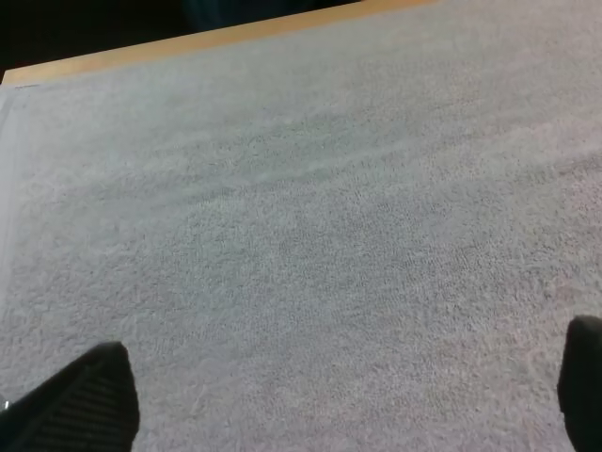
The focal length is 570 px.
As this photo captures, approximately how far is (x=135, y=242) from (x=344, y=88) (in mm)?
200

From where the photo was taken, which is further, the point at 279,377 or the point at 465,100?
the point at 465,100

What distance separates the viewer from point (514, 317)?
0.332m

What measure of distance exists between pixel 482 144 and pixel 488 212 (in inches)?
2.43

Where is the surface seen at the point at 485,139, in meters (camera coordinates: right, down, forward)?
(0.123, -0.069, 0.411)

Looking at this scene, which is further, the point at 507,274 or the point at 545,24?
the point at 545,24

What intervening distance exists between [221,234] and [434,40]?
0.821 feet

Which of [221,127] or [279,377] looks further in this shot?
[221,127]

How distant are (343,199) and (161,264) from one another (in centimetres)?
12.7

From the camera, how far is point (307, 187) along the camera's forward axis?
0.395m

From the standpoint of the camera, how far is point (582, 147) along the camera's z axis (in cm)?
40.3

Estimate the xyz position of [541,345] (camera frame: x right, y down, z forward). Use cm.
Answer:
(12.7, 6.0, 32.0)

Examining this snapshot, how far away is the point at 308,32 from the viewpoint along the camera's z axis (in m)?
0.500

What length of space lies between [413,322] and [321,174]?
12.8cm

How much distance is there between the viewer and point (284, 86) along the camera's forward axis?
18.09 inches

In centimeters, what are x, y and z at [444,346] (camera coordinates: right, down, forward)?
(7.4, 6.2, 32.3)

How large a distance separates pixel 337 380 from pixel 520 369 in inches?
3.89

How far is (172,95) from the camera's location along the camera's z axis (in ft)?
1.526

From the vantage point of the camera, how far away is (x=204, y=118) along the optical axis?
44.5 centimetres

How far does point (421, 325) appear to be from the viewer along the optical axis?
1.084 ft

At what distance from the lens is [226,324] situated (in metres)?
0.335
